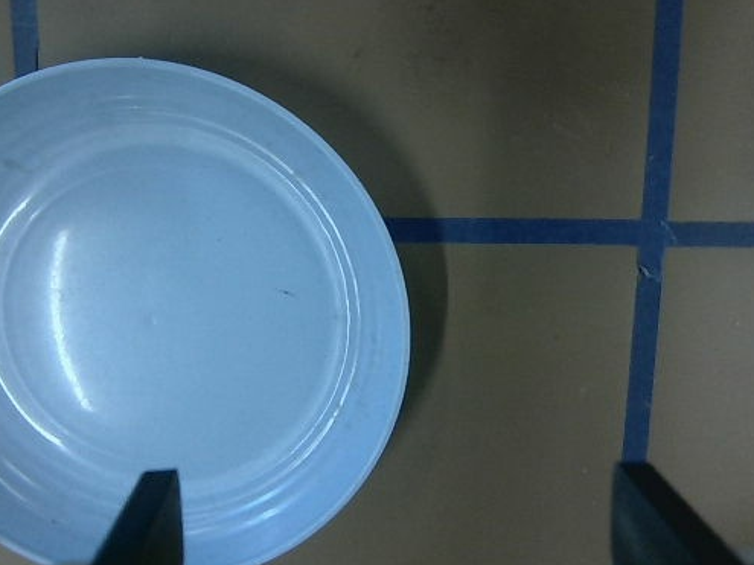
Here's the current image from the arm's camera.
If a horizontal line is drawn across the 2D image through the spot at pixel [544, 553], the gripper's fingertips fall above it.
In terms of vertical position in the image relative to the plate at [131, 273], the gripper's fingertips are further down.
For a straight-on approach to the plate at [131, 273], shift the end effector 9.3 centimetres left and 2.7 centimetres up.
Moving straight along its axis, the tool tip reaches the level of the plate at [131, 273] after 11.8 centimetres.
